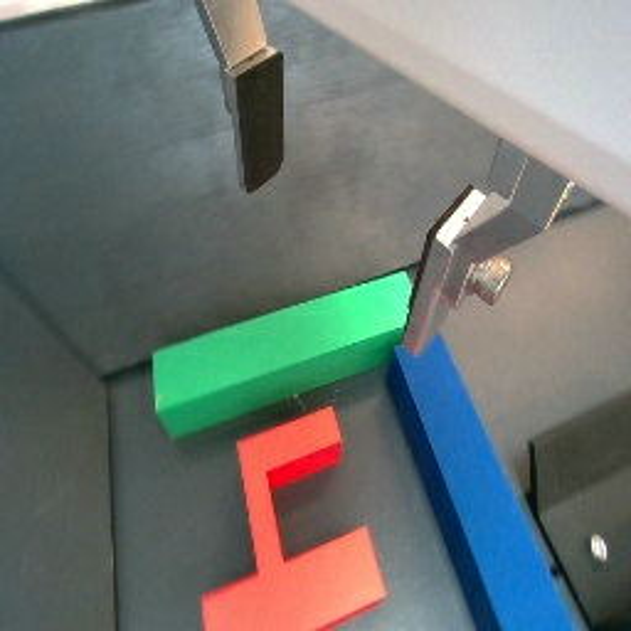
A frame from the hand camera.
Is pixel (200, 585) less than 0.58 m out from the lens? Reply YES or NO.
YES
Where along the depth axis is pixel (378, 136), counting from the camera (m)?
0.331
So how far away from us is pixel (412, 587) in this picture (m)?
0.246
Could you estimate how far pixel (35, 277) is from the camera (m)?
0.291
How far from the camera would you say pixel (77, 77) is (m)?
0.282
please estimate depth for pixel (218, 454)
In m, please.
0.287
depth from camera for pixel (144, 193)
In m, please.
0.300
